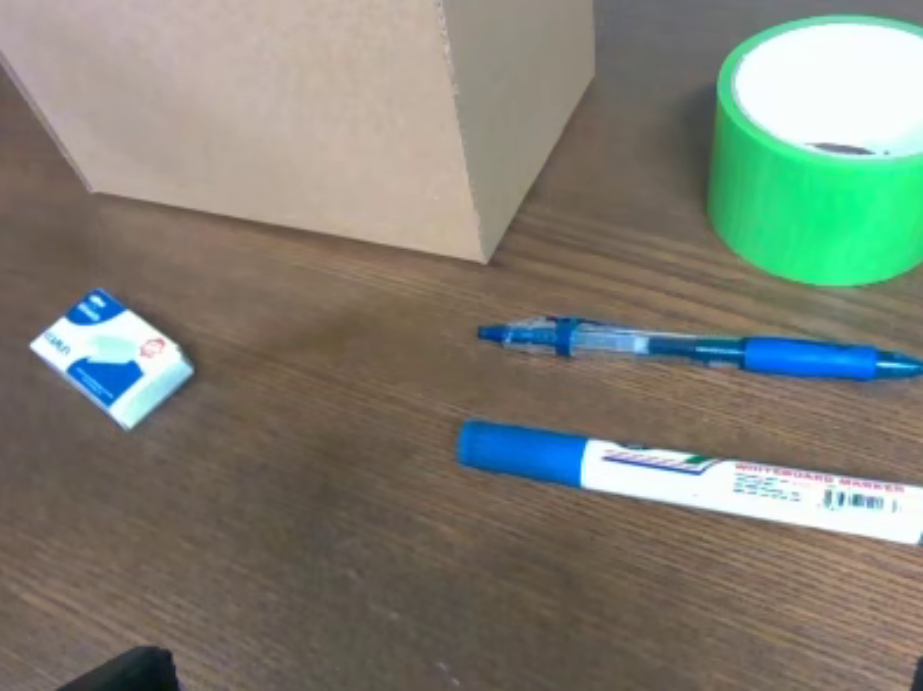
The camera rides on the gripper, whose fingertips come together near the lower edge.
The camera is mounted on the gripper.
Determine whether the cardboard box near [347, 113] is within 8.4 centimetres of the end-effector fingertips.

No.

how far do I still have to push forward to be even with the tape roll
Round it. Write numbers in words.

Twenty-four centimetres.

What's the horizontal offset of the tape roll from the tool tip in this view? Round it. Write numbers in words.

Twelve centimetres right.

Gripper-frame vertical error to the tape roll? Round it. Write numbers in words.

Six centimetres up.

